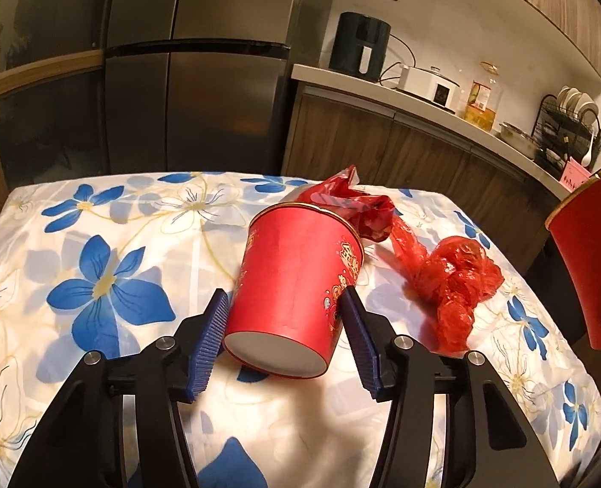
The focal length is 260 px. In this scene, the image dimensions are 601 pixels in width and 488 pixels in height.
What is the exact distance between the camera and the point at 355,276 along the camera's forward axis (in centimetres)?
14.2

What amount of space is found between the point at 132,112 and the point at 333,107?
0.691 meters

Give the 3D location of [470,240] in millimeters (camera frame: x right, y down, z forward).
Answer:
(151, -1, 194)

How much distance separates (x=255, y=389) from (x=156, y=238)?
146 mm

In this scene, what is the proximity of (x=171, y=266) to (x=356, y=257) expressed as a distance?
0.132 m

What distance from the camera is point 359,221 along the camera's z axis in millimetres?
187

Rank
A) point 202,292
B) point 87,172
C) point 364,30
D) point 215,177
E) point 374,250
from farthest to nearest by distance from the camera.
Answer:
point 87,172
point 364,30
point 215,177
point 374,250
point 202,292

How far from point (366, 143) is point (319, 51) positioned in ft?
2.048

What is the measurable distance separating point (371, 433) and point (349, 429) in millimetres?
15

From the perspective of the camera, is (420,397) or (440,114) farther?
(440,114)

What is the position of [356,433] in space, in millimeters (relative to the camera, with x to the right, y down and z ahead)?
(33, 107, 115)

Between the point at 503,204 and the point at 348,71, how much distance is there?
79.9 centimetres

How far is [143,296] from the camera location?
5.87 inches

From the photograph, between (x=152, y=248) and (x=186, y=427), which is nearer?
(x=186, y=427)

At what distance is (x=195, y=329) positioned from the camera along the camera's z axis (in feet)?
0.283

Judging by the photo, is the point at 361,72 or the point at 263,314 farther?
the point at 361,72

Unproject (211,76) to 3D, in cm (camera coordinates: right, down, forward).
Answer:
(-24.6, -46.8, 58.7)

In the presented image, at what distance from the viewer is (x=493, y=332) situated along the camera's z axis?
190 mm

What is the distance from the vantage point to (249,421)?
0.362ft

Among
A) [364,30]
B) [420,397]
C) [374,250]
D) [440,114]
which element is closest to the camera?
[420,397]

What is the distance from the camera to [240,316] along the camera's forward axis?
109mm

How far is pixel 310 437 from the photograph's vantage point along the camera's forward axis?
10.9 cm

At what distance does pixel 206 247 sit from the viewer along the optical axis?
202mm
